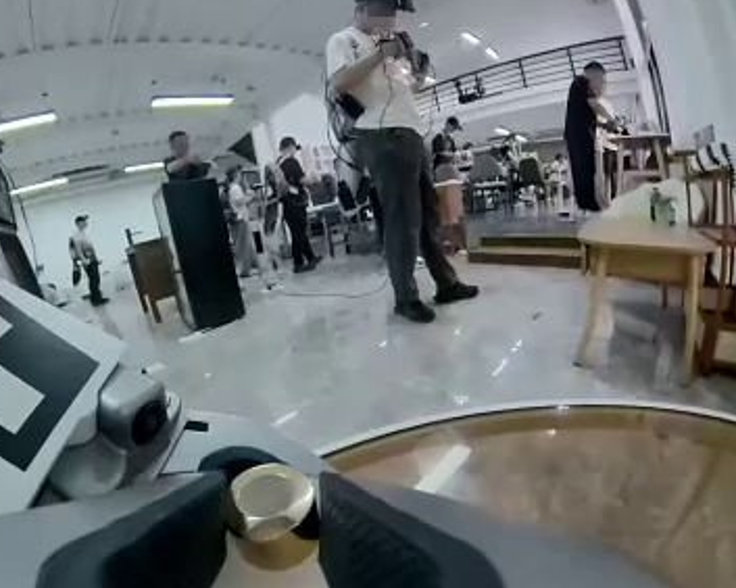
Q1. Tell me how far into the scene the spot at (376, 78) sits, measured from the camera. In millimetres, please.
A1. 1424 millimetres.

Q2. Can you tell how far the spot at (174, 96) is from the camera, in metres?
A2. 3.175 metres or so.

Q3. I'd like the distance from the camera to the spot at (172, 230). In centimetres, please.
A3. Approximately 178.8 centimetres.

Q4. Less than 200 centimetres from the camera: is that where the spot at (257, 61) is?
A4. nope

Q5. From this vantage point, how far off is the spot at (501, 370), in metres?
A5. Its depth is about 1.206 metres.

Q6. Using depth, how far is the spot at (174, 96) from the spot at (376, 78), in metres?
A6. Somewhere around 3.362 metres.

